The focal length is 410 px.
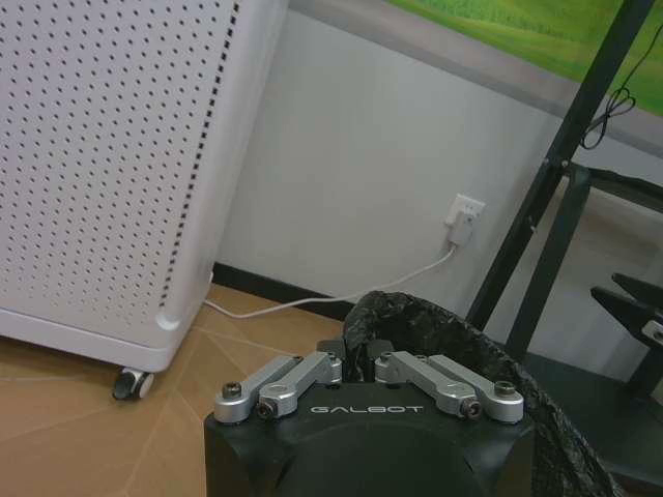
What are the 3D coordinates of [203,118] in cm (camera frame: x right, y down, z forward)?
(-16.0, -16.9, 50.9)

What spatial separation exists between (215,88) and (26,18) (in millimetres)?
218

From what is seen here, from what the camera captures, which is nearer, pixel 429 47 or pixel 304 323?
pixel 429 47

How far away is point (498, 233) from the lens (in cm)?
108.8

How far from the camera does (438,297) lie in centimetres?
113.8

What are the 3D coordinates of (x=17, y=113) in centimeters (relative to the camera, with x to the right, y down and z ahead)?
(-38.4, -17.1, 49.5)

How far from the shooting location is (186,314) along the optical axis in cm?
66.7

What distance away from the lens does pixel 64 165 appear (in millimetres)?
519

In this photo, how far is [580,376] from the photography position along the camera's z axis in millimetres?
1134

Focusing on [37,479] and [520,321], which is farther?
[520,321]

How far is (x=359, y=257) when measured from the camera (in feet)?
3.582

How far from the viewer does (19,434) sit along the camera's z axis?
52.0 centimetres

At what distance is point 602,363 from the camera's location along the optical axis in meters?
1.237

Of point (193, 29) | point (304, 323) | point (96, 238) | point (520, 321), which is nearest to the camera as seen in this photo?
point (193, 29)

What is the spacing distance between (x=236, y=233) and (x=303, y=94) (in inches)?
15.00

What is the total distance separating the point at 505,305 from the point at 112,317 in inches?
39.19

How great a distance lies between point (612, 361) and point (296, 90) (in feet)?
3.984

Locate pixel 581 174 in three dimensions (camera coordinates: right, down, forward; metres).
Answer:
(0.501, -0.158, 0.812)

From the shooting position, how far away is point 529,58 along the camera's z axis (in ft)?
3.122

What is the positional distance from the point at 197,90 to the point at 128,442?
0.482m

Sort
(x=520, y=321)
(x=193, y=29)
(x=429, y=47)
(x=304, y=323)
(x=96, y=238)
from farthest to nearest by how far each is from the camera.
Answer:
(x=304, y=323)
(x=429, y=47)
(x=520, y=321)
(x=96, y=238)
(x=193, y=29)

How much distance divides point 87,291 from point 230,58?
374 millimetres
